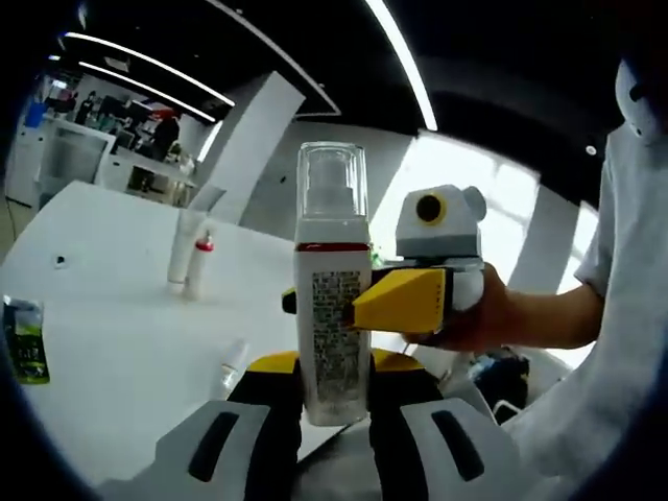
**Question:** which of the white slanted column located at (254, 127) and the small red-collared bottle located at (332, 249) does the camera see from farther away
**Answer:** My answer is the white slanted column.

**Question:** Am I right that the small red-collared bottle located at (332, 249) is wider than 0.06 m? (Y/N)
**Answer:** N

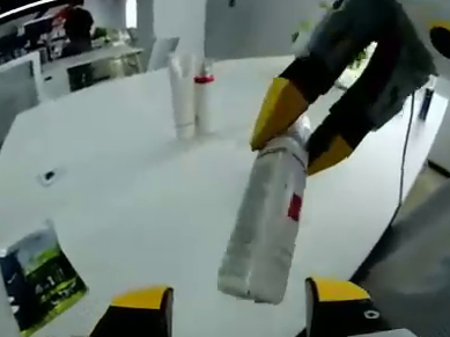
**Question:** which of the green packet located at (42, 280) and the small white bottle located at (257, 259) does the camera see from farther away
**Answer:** My answer is the green packet.

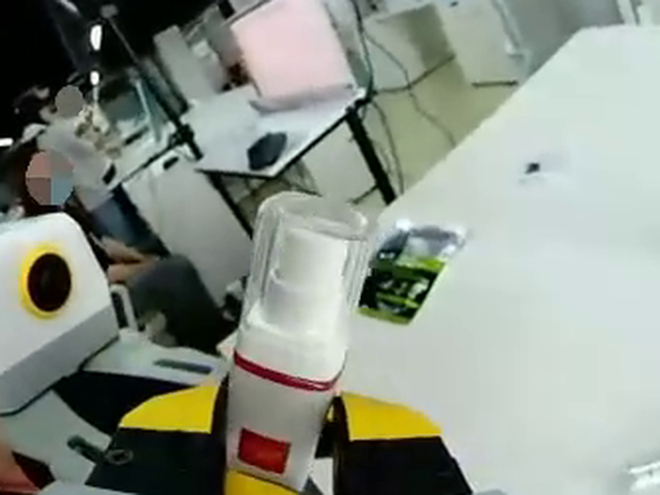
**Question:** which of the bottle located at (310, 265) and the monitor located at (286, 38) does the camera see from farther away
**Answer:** My answer is the monitor.

